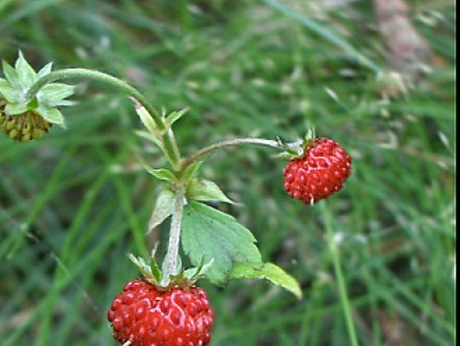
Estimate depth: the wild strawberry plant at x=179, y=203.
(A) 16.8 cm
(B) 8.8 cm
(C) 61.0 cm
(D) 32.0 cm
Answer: A
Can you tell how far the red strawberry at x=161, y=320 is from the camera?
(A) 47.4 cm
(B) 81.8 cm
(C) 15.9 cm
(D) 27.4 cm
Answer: C
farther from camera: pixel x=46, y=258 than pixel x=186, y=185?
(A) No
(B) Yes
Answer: B
